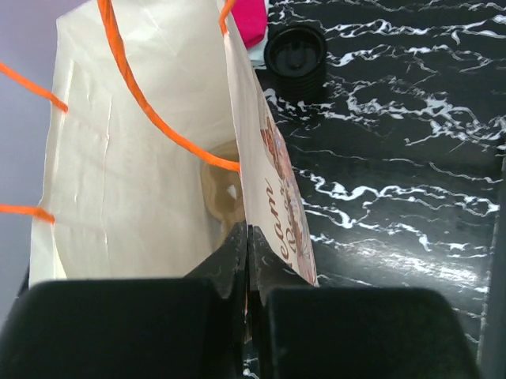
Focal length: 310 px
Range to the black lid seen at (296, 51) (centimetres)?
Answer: 45.1 centimetres.
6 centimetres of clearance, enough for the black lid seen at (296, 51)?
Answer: No.
